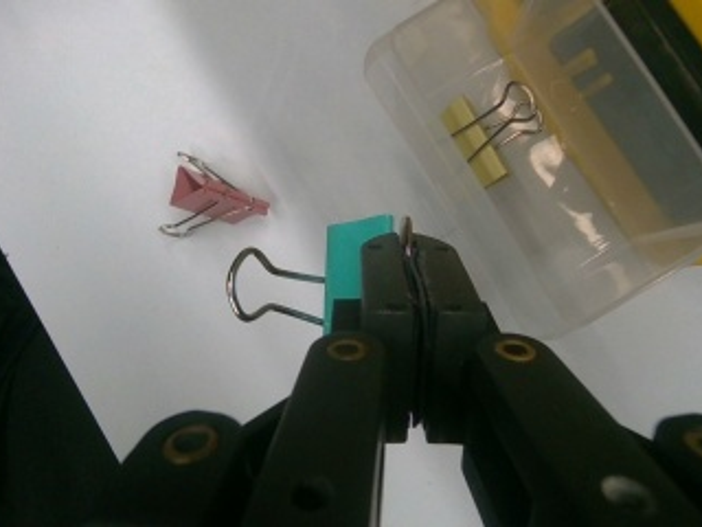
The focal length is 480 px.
Input: Find the distance between pixel x=479, y=446 and the camera. Tell me briefly.
Output: The depth of pixel x=479, y=446 is 7.4 centimetres.
Input: So how far away from us is pixel x=172, y=115 in this picture? Tell me briefly.
Output: Pixel x=172, y=115 has a depth from the camera of 27.4 centimetres.
Input: Need depth of pixel x=163, y=354 from the camera. Tell me briefly.
Output: The range from the camera to pixel x=163, y=354 is 26.6 centimetres.
Input: Is it more than 20 centimetres from the camera to pixel x=406, y=271?
Output: No.
Input: In terms of distance to the camera, which is greater: pixel x=167, y=38 or pixel x=529, y=60? Tell me briefly.
Output: Comparing how far pixel x=167, y=38 and pixel x=529, y=60 are from the camera, the farther is pixel x=167, y=38.
Input: What is the depth value of pixel x=358, y=64? Tell me briefly.
Output: Measured from the camera, pixel x=358, y=64 is 26.8 centimetres away.
